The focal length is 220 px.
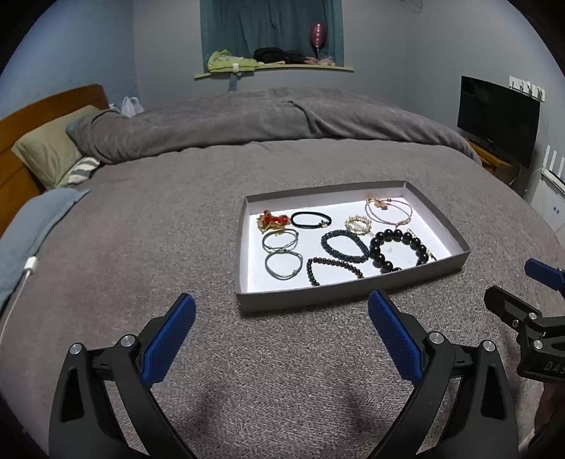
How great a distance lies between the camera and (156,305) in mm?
223

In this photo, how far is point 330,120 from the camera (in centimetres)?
65.1

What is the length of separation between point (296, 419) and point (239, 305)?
0.446 feet

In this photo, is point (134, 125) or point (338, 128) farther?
point (134, 125)

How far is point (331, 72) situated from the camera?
1.752 metres

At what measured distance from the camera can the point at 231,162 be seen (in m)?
0.549

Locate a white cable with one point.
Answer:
(31,266)

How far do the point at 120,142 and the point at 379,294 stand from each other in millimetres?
1031

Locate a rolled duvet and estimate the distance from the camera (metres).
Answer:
(247,117), 0.673 metres

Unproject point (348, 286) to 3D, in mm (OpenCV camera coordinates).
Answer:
(63, 51, 198)

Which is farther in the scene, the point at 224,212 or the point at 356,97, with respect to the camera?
the point at 356,97

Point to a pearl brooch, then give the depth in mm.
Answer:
(358, 223), 316 mm

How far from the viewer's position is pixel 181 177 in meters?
0.507

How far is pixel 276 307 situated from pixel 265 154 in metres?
0.476

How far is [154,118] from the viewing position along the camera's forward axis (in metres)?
0.847

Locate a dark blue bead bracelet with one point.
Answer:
(344, 245)

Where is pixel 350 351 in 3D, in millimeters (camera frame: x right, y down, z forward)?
(62, 109, 172)

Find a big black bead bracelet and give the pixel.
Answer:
[399,249]

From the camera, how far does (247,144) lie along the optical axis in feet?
2.202

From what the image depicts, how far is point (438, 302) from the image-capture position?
192 mm

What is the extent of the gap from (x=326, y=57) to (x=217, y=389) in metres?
2.710

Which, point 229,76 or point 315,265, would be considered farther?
point 229,76

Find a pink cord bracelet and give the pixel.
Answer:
(388,211)
